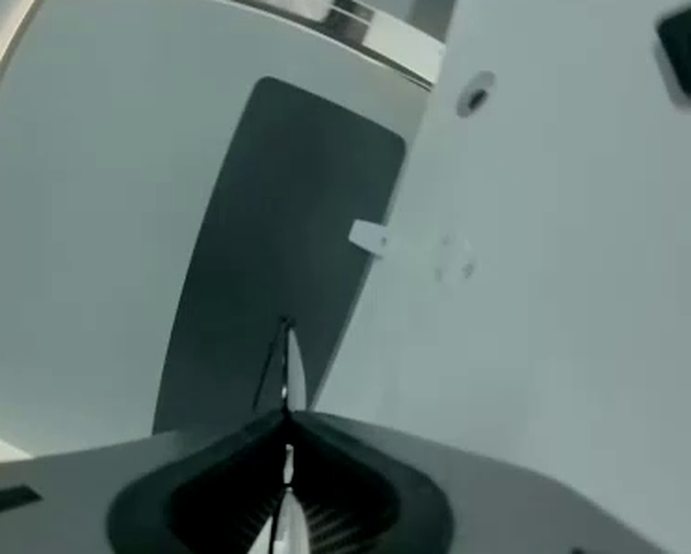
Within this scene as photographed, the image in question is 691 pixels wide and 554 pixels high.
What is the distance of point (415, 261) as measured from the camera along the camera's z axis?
33.8cm

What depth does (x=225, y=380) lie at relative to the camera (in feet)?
1.231

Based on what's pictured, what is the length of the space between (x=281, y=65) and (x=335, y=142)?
0.315m

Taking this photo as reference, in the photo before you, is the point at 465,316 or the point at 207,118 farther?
the point at 207,118

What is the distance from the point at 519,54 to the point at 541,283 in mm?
261

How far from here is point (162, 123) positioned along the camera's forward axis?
43.9 cm

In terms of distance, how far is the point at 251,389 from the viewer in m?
0.392

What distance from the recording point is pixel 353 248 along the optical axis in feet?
1.332

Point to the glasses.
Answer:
[283, 372]

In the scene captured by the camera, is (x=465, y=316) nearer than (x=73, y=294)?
Yes

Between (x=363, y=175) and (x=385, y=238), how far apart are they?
0.096 m

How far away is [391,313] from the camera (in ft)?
1.155

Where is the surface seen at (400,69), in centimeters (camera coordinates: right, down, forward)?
(15.0, -50.0, 59.7)

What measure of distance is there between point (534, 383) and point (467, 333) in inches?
2.94

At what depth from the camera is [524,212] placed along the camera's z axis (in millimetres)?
218

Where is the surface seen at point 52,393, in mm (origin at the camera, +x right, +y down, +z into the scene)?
(-677, 288, 418)

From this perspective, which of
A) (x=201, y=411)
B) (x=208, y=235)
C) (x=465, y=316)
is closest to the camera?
(x=465, y=316)

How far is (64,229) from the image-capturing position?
0.396m
